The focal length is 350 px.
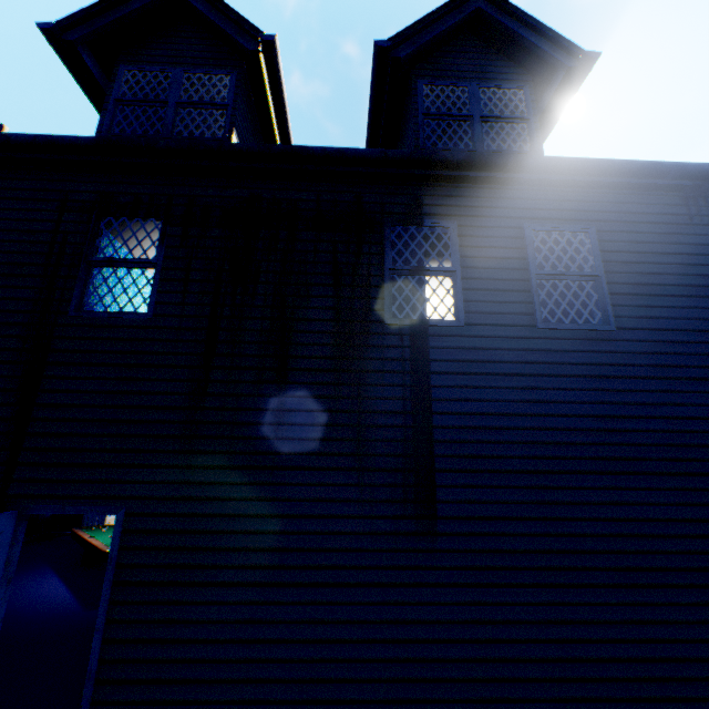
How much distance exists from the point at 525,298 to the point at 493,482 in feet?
8.01

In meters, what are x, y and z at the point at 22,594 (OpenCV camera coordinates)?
(-6.87, 4.97, 7.34)

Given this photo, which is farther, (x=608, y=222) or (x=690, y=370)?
(x=608, y=222)

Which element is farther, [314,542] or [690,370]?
[690,370]

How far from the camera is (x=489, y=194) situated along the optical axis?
5.24 m

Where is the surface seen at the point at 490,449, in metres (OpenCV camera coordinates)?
(1.61, 1.13, 4.21)

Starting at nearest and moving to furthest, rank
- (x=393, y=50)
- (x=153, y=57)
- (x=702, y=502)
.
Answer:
1. (x=702, y=502)
2. (x=393, y=50)
3. (x=153, y=57)

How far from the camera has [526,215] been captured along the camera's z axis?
5160 millimetres

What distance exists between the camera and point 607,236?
16.8 feet

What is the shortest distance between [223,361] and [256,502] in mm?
1704

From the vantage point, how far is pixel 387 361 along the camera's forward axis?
4.46 metres

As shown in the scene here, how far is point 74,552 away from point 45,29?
41.0 ft

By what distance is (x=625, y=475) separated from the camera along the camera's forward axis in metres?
4.18

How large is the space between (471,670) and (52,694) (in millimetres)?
5001

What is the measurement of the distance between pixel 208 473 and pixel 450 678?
3.27 m

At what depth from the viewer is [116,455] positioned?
4035 millimetres

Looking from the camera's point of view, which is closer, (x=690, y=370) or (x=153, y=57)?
(x=690, y=370)

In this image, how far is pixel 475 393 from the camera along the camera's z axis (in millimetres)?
4391

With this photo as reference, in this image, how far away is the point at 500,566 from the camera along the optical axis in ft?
12.7

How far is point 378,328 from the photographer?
4586mm

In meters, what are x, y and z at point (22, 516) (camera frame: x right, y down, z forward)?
(-3.69, 1.81, 3.94)

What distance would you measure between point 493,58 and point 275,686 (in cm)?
958

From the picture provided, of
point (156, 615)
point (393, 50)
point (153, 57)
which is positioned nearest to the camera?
point (156, 615)
